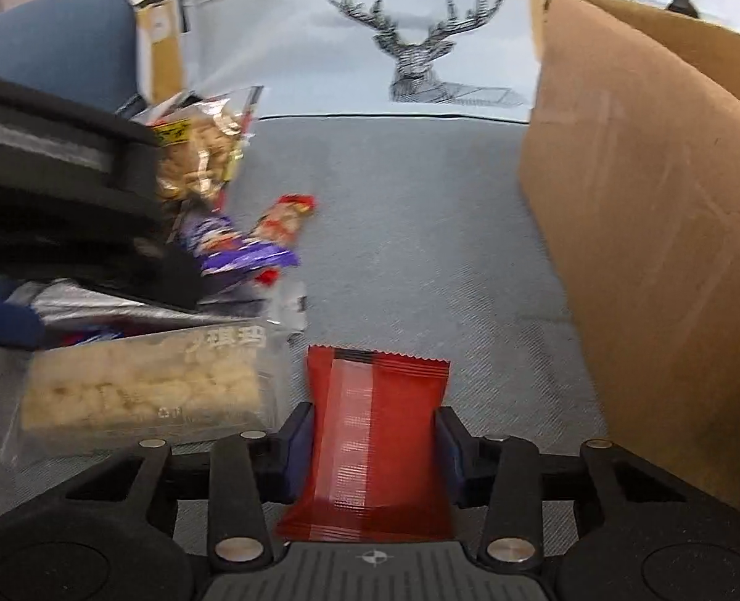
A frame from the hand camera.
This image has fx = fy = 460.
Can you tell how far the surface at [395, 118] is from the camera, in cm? about 35.5 cm
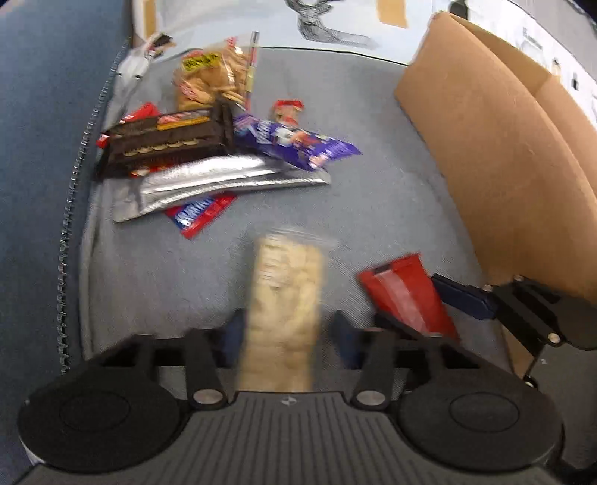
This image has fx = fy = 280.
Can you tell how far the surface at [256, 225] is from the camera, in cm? about 19.1 cm
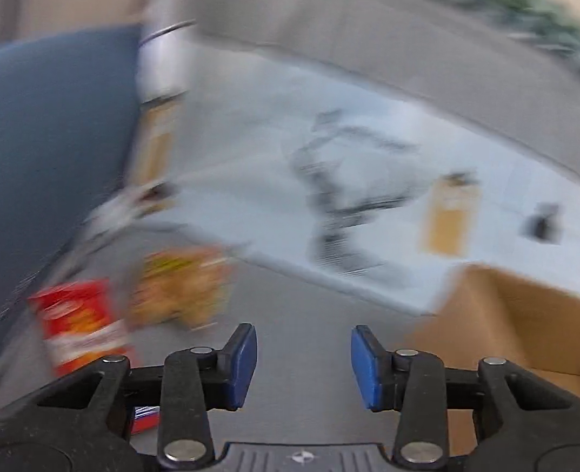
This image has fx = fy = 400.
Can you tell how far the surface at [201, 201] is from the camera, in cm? about 49.4 cm
